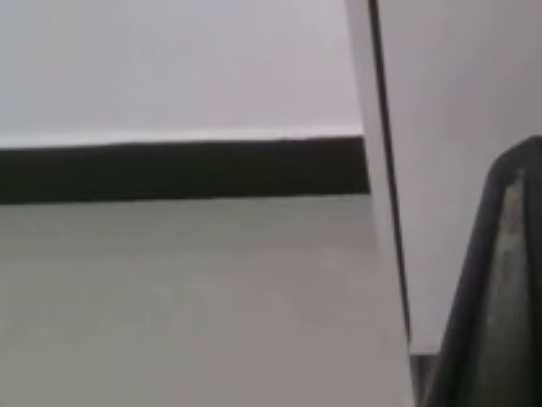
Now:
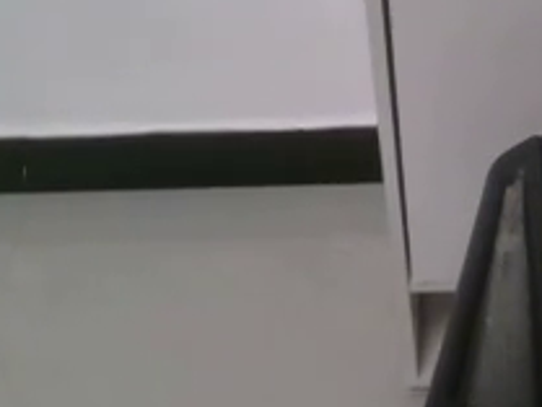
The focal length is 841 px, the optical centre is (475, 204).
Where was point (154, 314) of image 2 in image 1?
[125, 351]
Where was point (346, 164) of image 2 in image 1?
[337, 177]
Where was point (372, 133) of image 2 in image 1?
[359, 142]
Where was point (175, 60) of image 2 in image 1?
[141, 66]
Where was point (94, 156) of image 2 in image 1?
[56, 169]
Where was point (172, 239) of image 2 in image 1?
[145, 262]
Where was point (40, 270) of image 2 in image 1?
out of view
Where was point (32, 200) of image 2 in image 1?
out of view
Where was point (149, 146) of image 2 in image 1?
[117, 158]
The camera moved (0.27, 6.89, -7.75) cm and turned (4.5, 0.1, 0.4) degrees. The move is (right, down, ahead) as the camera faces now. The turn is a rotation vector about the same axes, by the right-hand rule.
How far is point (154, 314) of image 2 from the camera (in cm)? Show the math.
Match in image 1: (125, 351)
Lens distortion: small
With the camera's turn undone = (125, 351) rotated by (-4.5, -0.1, -0.4) degrees = (119, 423)
Shift in y = 423 − 314 = 109 px
Pixels from centre = 423 − 204 = 219 px
Depth = (focal length × move down − pixels from centre × move ahead) ÷ shift = (841 × 6.89 − 219 × (-7.75)) ÷ 109 = (5794.49 − (-1697.25)) ÷ 109 = 7491.74 ÷ 109 = 68.7 cm
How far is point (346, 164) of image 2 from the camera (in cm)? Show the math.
Match in image 1: (337, 177)
Lens distortion: small
With the camera's turn undone = (337, 177) rotated by (-4.5, -0.1, -0.4) degrees = (335, 244)
Shift in y = 244 − 164 = 80 px
Pixels from centre = 244 − 204 = 40 px
Depth = (focal length × move down − pixels from centre × move ahead) ÷ shift = (841 × 6.89 − 40 × (-7.75)) ÷ 80 = (5794.49 − (-310)) ÷ 80 = 6104.49 ÷ 80 = 76.3 cm
